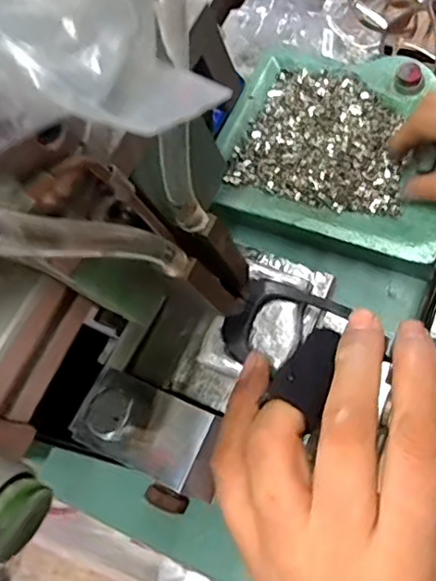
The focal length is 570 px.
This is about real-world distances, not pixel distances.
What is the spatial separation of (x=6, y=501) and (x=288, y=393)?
0.299 ft

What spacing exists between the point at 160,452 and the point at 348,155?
0.842 ft

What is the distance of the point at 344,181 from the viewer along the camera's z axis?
1.336 feet

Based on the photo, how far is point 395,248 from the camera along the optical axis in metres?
0.374

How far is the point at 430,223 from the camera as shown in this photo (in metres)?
0.374

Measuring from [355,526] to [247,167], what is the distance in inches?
11.94

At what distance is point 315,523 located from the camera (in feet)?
0.642

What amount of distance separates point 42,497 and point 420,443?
0.370 feet

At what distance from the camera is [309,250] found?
0.422 meters

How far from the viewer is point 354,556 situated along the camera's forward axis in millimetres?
190

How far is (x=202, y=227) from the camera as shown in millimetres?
195

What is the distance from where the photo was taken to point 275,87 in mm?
461

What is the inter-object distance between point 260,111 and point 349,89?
3.00 inches

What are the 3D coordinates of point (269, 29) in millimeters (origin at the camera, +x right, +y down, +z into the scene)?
(47, -242, 487)

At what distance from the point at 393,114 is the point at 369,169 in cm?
5.5

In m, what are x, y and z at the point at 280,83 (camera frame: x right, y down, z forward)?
(0.054, -0.180, 0.461)

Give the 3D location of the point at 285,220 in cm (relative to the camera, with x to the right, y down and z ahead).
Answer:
(5.1, -5.4, 40.8)

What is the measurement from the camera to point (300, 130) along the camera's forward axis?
434 millimetres
